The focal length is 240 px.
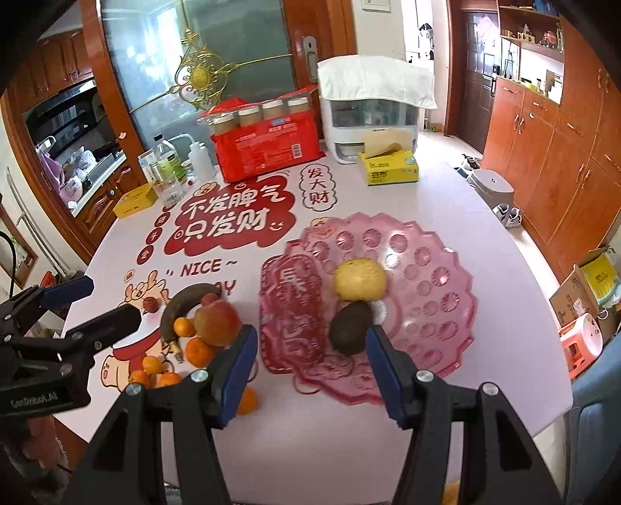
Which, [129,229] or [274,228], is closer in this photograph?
[274,228]

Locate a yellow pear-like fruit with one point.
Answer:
(360, 279)

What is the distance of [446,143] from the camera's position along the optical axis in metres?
2.254

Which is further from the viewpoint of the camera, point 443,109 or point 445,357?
point 443,109

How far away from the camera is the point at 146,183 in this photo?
2.165ft

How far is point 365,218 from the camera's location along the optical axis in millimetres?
362

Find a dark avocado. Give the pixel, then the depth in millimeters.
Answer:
(349, 326), 267 millimeters

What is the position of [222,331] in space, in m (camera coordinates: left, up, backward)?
(0.118, -0.085, -0.292)

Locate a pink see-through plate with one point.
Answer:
(426, 279)

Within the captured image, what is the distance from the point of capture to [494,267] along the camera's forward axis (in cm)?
34.4

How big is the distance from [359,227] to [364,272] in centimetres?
9.7

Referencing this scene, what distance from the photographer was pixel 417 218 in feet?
1.457

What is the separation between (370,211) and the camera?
1.543ft

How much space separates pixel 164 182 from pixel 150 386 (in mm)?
556

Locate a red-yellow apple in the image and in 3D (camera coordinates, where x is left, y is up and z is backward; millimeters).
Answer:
(217, 323), at (124, -74, -291)

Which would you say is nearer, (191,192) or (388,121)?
(388,121)

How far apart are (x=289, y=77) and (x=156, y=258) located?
643mm

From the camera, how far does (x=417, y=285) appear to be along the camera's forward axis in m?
0.326

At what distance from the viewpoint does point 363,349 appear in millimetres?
263

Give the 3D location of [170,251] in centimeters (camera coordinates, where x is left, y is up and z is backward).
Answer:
(32.4, 3.7, -47.8)

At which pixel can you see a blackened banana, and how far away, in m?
[183,307], 0.354 m

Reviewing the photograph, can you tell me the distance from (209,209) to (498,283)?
0.659m
